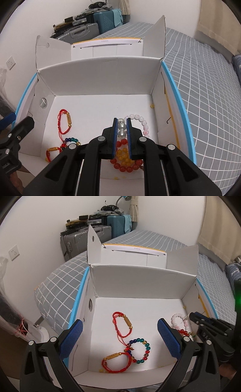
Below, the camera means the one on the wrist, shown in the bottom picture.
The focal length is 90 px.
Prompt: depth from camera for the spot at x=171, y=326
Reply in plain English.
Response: It's roughly 24 cm from the lens.

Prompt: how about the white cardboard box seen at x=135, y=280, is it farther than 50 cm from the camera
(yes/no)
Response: No.

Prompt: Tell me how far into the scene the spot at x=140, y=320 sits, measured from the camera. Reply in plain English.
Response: Looks like 25 cm.

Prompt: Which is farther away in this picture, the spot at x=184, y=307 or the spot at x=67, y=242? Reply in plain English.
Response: Probably the spot at x=67, y=242.

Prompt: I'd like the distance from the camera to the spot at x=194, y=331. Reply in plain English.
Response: About 21 cm.

